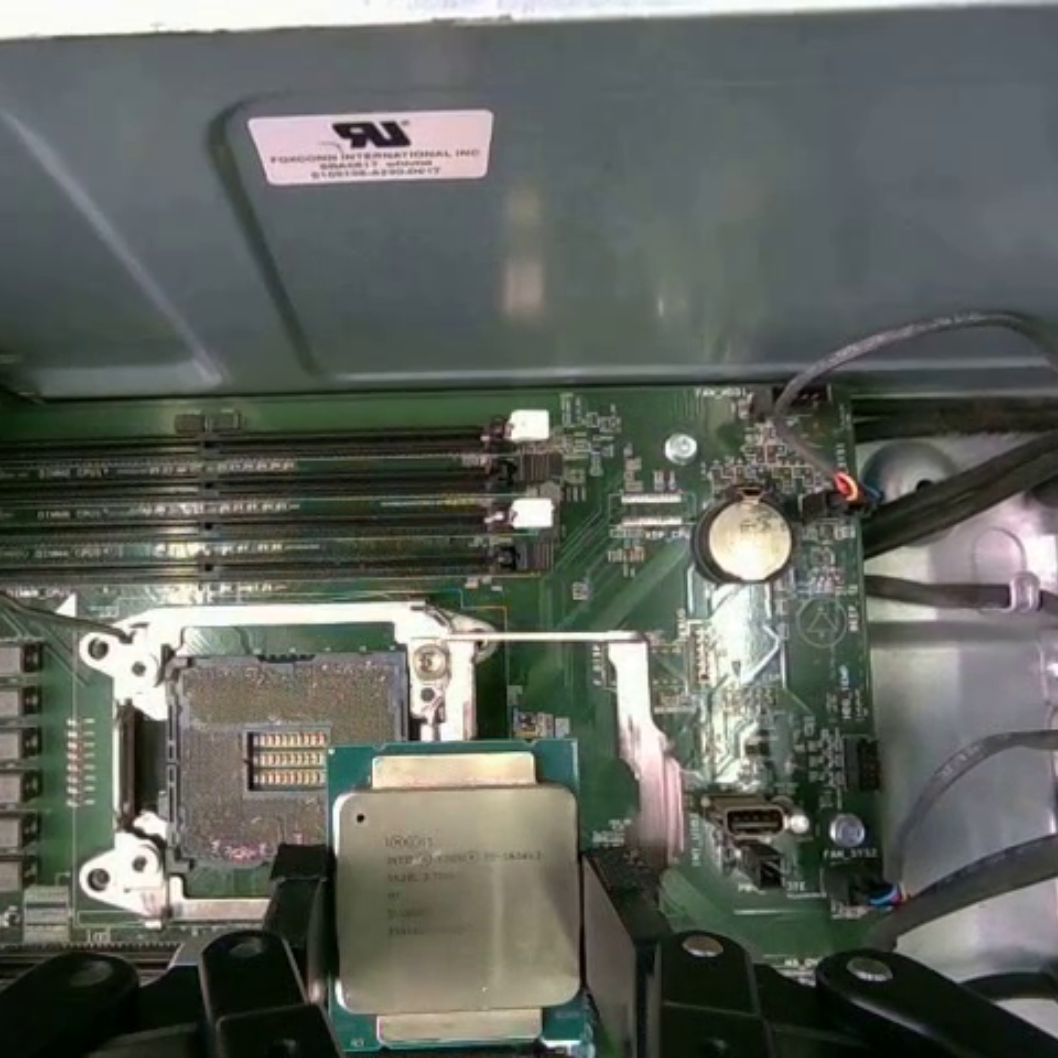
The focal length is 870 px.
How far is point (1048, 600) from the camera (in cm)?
22.2
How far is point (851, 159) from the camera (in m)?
0.113
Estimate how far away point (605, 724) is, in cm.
21.2
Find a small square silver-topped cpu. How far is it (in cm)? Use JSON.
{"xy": [457, 880], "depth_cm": 14.3}
